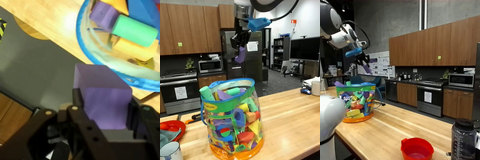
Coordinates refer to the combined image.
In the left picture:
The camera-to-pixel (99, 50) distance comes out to 36.0 cm.
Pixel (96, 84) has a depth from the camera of 14.4 cm.
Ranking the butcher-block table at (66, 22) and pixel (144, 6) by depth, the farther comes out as the butcher-block table at (66, 22).
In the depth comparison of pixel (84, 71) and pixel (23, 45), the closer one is pixel (84, 71).
